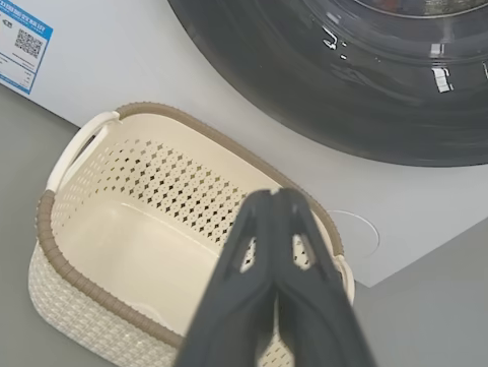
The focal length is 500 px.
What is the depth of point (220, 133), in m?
0.549
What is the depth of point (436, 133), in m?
0.462
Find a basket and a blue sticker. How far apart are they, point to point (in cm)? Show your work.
Basket: at (151, 183), depth ≈ 58.0 cm
Blue sticker: at (16, 33), depth ≈ 52.2 cm
Gap in the image plane ≈ 21.1 cm
Depth gap = 58.0 − 52.2 = 5.8 cm
Straight-line distance = √(gap in the image plane² + depth gap²) = √(21.1² + 5.8²) = 21.9 cm
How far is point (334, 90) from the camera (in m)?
0.458
